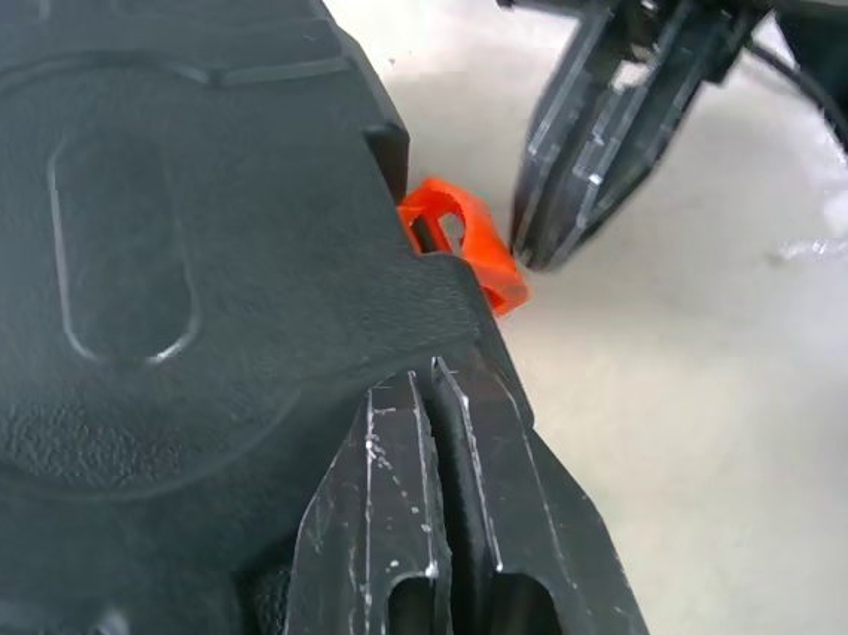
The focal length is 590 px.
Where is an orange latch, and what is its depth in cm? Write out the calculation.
Position in the image: (436, 200)
Endpoints: (410, 194), (529, 291)
Size in pixels = sqrt((529 - 410)^2 + (291 - 194)^2) = 154 px
Physical size ≈ 3.8 cm
Distance from the camera = focal length * physical size / size in pixels = 590 * 3.8 / 154 = 14.6 cm
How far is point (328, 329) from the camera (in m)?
0.105
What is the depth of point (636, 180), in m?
0.141
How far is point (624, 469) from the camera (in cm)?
14.8
